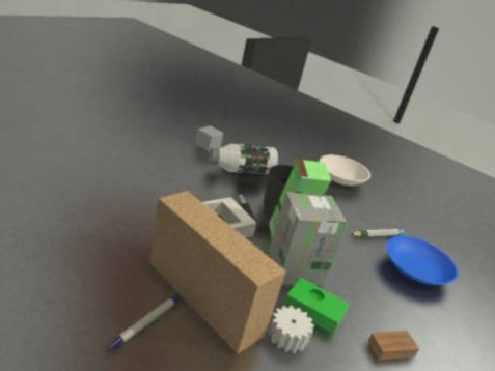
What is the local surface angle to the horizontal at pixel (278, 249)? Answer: 90 degrees.
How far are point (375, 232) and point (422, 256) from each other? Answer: 0.081m.
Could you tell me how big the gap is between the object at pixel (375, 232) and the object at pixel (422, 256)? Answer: 0.027m.
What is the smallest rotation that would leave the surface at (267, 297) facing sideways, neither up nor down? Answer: 0 degrees.
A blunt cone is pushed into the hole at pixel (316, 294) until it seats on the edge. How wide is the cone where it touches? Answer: 0.020m.
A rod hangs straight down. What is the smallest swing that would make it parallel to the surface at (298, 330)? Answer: 89 degrees.
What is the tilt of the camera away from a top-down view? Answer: 61 degrees.
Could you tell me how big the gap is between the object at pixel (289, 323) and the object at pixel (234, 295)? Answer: 0.005m.
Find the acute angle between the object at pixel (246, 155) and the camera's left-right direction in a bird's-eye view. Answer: 13 degrees.
